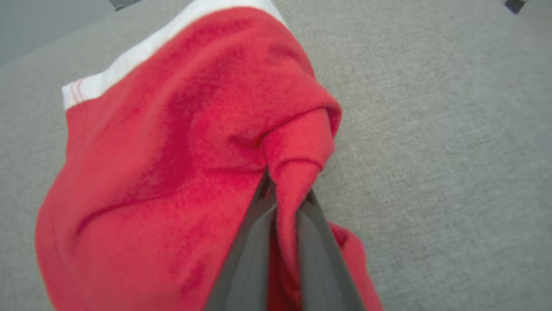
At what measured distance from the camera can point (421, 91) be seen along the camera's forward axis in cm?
13.8

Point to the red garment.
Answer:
(169,163)

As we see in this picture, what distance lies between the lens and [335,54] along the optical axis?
156 mm

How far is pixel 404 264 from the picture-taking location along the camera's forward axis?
10.5 cm

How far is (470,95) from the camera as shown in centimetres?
13.4

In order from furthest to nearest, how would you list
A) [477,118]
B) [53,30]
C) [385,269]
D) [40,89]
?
[53,30], [40,89], [477,118], [385,269]

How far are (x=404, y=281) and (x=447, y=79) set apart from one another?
12.7 centimetres

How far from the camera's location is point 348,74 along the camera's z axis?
148mm

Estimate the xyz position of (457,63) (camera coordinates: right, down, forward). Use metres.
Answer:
(0.123, -0.062, 0.143)

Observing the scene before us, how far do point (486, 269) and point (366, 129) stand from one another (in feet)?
0.298

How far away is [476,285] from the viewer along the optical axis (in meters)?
0.099

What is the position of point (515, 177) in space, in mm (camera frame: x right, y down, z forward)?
(131, 12, 114)

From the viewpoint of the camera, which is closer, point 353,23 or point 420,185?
point 420,185

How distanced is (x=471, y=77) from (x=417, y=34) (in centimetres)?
4.8

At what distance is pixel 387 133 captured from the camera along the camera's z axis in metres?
0.130

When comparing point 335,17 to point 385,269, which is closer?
point 385,269

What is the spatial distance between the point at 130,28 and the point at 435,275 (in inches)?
11.75

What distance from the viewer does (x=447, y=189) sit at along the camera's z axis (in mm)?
115
